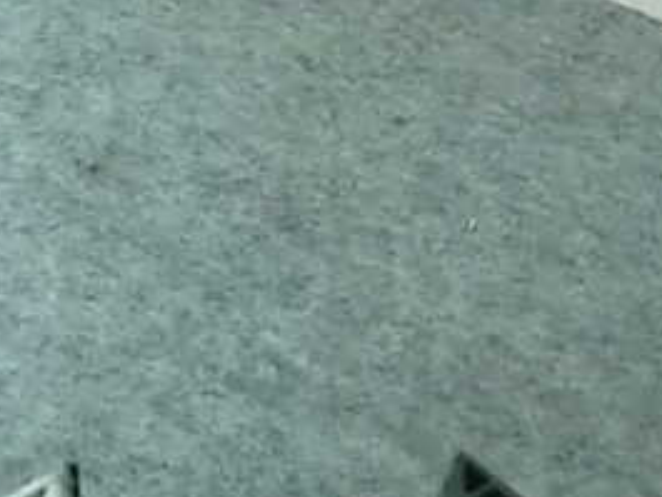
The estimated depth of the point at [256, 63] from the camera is 38.2 centimetres.
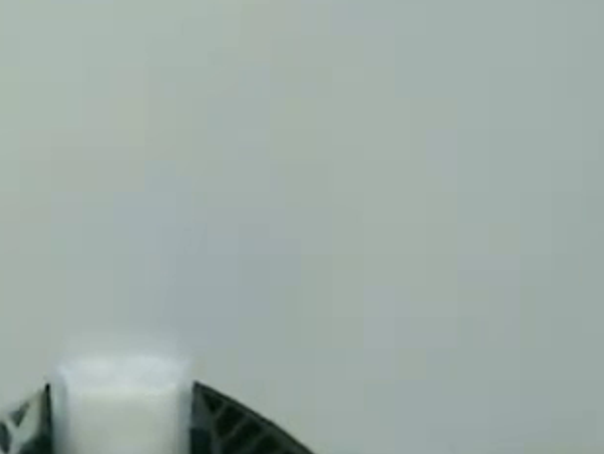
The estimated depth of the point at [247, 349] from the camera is 62.7 centimetres.
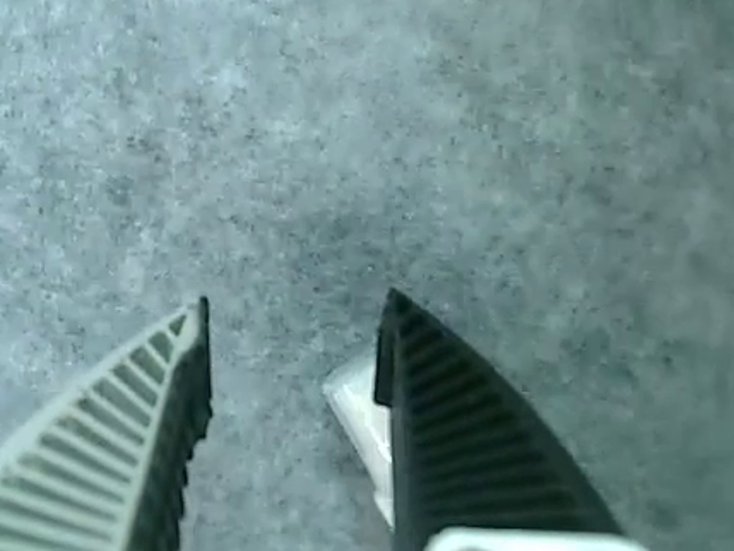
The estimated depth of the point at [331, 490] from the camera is 17.9 centimetres.
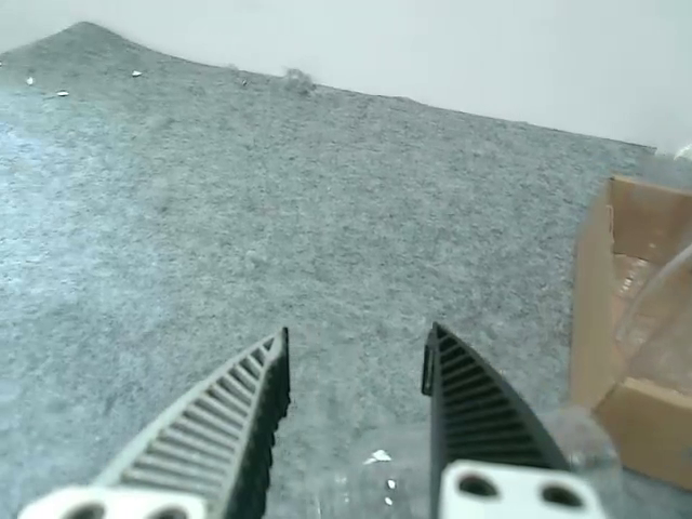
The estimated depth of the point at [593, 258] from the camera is 27.4 centimetres.
